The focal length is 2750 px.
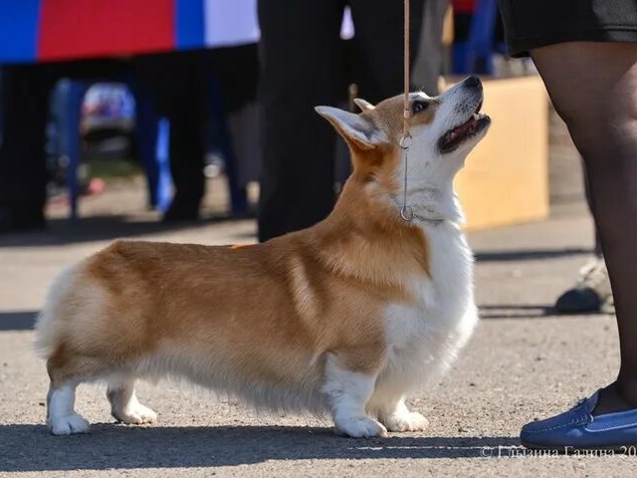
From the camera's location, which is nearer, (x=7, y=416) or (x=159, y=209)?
(x=7, y=416)

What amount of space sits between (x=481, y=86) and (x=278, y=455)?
1369 mm

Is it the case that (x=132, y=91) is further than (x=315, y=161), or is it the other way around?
(x=132, y=91)

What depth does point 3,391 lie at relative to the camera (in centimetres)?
839

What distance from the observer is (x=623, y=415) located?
628 centimetres

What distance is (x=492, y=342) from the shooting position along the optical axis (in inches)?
390

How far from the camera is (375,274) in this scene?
6.97m

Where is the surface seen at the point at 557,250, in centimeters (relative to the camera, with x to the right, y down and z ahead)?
(132, 6, 1520)

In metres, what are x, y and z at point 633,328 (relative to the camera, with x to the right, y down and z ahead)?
(0.72, 0.20, 6.28)

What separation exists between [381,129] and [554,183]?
13.3 m

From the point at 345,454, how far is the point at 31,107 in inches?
442

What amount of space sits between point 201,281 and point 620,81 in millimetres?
1442

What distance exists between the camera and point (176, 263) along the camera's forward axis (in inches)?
286

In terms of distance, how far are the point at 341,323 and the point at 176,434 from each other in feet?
1.80

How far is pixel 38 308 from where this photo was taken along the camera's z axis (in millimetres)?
11878

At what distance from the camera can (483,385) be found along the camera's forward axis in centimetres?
834

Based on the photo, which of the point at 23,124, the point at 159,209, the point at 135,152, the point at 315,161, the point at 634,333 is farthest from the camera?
the point at 135,152

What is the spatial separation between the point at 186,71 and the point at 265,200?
888 cm

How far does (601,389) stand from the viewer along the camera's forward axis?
21.2ft

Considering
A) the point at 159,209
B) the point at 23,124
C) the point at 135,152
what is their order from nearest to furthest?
1. the point at 23,124
2. the point at 159,209
3. the point at 135,152

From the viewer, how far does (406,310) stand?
690 centimetres

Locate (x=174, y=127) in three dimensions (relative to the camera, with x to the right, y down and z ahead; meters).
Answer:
(-0.98, -0.75, 18.67)

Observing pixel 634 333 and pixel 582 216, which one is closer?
pixel 634 333
